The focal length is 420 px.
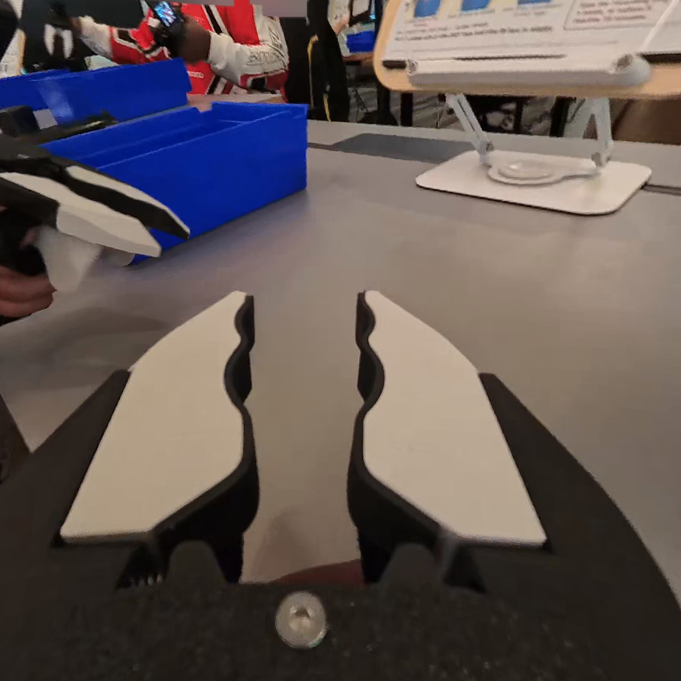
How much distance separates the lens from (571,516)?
0.069 m

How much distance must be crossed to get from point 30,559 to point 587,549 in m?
0.078

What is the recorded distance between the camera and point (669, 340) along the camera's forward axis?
28.3 cm

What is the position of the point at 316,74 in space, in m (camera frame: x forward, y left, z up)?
(1.480, 0.098, 0.967)

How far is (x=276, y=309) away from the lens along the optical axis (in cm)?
34.2

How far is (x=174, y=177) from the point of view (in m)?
0.411

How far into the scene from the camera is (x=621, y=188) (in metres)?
0.470

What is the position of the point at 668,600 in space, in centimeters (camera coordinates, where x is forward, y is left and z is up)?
(6.0, -4.2, -3.4)

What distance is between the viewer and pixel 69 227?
0.220m

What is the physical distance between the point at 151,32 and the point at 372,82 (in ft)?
12.485

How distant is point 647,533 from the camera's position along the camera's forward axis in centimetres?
18.9

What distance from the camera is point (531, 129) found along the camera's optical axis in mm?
2899

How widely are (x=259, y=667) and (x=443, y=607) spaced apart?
22mm

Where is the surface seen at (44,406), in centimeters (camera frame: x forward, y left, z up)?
(26.6, 19.9, -4.3)

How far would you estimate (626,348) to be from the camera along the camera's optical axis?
0.280 metres
